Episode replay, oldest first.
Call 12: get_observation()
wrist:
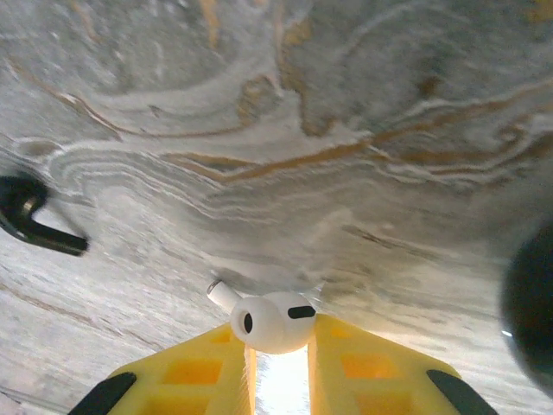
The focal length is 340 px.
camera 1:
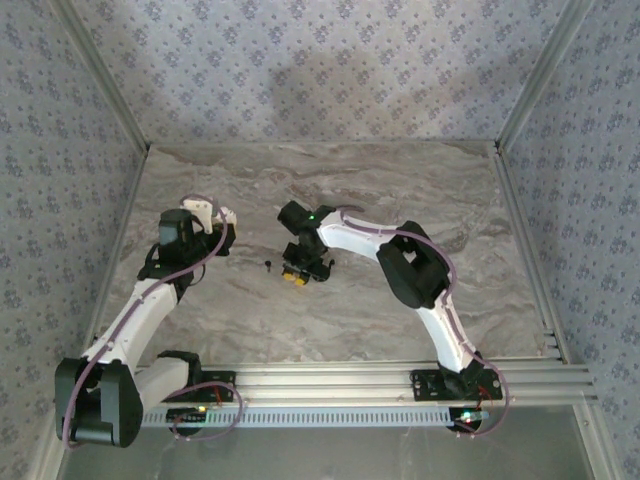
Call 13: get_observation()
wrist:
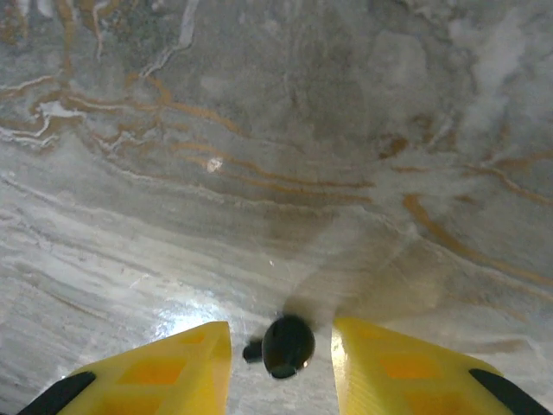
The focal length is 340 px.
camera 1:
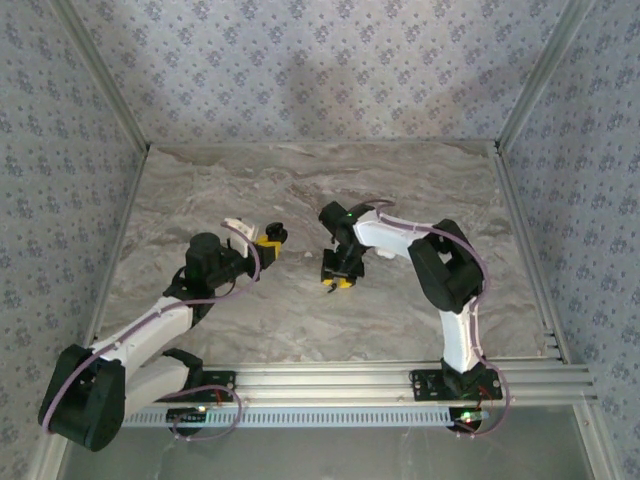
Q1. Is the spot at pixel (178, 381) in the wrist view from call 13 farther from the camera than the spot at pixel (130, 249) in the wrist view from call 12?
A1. no

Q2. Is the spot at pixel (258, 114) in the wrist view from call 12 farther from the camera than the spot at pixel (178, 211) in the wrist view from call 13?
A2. no

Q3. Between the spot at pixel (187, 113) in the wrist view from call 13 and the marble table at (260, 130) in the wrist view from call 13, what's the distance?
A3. around 1.5 centimetres

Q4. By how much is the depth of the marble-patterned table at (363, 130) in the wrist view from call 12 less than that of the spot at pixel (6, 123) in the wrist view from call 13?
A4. 2.5 centimetres

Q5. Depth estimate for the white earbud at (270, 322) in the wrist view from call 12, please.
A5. around 7.8 centimetres

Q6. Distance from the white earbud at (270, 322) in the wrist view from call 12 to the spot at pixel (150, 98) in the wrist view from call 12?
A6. around 5.4 centimetres

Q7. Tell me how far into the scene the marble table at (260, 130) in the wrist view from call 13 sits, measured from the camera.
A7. around 6.5 centimetres

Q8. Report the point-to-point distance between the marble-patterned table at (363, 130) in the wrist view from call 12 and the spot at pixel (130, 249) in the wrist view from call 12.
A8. around 8.2 centimetres

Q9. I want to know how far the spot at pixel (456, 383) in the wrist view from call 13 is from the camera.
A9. around 5.9 centimetres

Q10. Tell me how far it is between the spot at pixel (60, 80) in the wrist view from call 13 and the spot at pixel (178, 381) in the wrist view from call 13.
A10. around 6.5 centimetres

